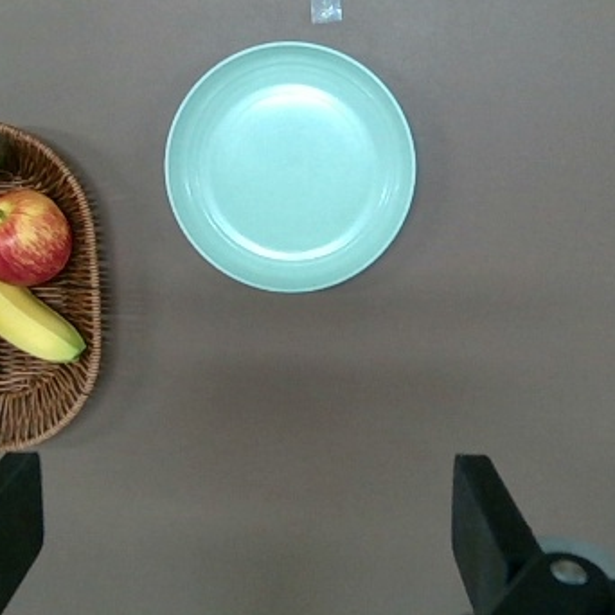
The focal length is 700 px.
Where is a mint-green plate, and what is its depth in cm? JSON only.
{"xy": [290, 160], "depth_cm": 56.6}
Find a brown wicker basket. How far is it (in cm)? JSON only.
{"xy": [6, 412], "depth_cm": 59.6}
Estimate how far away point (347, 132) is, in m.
0.56
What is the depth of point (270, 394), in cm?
59.2
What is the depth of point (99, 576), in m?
0.62
